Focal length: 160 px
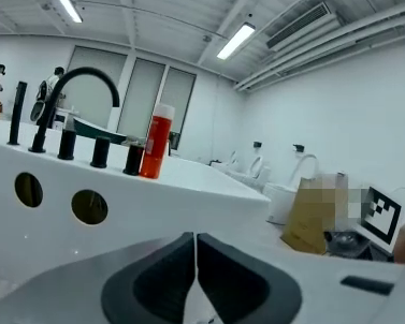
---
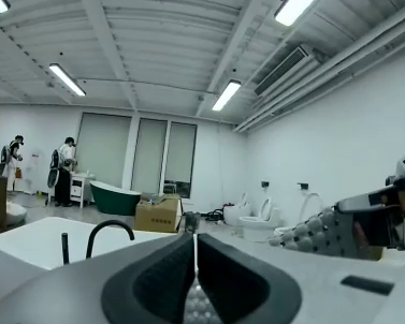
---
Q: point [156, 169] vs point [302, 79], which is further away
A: point [156, 169]
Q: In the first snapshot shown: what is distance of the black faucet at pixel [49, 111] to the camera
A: approx. 0.35 metres
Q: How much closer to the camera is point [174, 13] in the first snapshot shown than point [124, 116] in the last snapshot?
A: 2.01 metres
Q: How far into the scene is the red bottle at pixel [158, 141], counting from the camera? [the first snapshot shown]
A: approx. 0.44 metres
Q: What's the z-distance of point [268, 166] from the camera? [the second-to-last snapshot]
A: approx. 2.91 metres
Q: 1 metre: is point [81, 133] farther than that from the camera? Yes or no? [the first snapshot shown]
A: yes
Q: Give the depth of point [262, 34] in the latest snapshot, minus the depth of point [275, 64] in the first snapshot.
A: -0.98 metres
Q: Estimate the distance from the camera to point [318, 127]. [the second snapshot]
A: approx. 2.32 metres
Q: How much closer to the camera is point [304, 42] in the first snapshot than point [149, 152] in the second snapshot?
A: 2.49 metres
